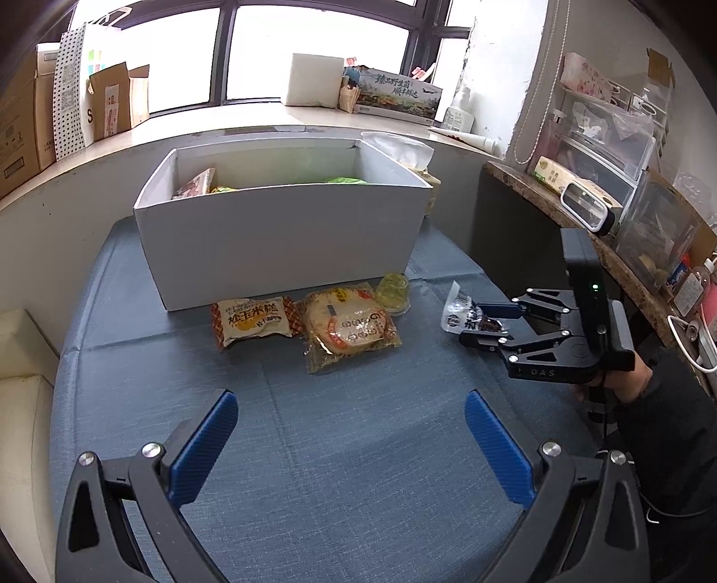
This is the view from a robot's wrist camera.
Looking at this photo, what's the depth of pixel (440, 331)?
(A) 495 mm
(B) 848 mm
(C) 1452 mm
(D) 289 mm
D
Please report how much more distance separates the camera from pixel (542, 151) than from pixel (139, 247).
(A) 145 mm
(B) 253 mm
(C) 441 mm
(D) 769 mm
B
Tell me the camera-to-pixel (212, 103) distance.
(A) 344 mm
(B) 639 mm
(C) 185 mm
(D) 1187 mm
B
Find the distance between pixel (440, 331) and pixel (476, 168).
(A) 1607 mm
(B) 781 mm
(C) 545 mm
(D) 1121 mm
C
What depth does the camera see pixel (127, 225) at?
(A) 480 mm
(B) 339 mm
B
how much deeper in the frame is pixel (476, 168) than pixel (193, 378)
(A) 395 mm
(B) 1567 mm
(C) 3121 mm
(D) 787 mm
A
